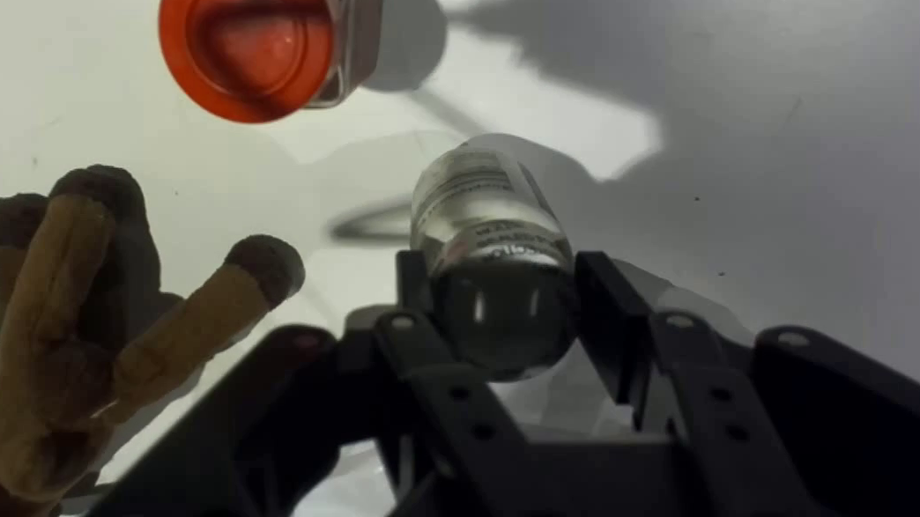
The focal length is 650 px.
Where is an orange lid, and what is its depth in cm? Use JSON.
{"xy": [248, 3], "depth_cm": 15.4}
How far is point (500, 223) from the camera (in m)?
0.165
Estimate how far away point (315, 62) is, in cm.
15.7
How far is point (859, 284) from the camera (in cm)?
26.9
